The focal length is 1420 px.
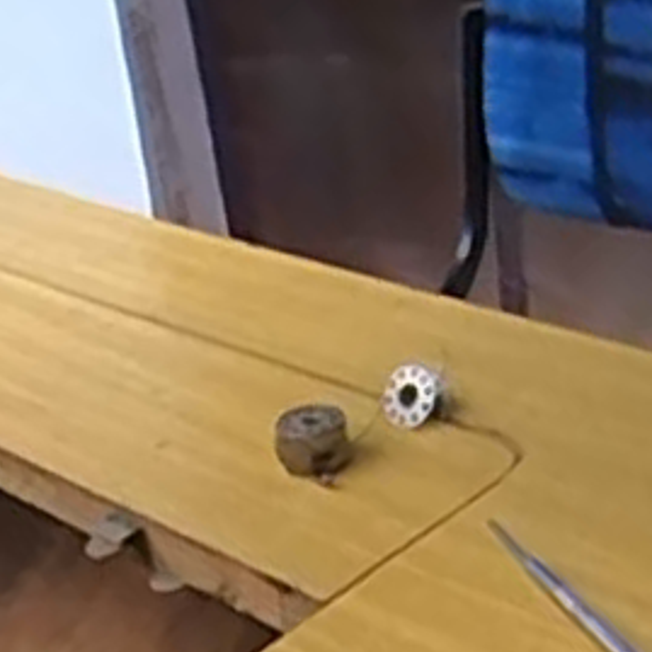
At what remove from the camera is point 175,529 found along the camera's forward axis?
428mm

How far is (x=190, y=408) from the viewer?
496 millimetres

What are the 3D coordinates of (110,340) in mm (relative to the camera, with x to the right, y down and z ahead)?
(-83, 6, 553)

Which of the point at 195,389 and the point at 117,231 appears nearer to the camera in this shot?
the point at 195,389

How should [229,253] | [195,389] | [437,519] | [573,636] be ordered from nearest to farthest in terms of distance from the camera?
[573,636], [437,519], [195,389], [229,253]

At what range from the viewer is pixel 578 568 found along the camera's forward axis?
38.1 cm

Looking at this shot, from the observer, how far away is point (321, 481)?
44.2cm

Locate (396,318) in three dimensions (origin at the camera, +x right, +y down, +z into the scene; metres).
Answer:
(0.027, -0.003, 0.542)

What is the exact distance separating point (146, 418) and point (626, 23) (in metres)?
0.660

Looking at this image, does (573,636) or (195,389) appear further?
(195,389)

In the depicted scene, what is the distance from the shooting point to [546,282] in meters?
1.544

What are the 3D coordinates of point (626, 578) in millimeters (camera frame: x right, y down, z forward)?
(81, 68, 375)

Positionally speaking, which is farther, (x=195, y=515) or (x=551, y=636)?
(x=195, y=515)

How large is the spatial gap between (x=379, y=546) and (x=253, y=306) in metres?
0.183

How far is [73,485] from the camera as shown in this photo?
46.3cm

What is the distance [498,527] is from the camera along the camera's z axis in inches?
15.88

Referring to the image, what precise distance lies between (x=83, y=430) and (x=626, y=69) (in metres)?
0.675

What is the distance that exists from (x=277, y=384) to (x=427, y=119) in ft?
4.049

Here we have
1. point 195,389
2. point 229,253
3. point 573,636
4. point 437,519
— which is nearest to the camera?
point 573,636

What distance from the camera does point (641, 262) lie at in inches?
60.88

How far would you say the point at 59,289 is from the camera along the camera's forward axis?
0.605m

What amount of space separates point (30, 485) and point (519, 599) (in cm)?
18.8

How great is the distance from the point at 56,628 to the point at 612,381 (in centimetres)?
29.5
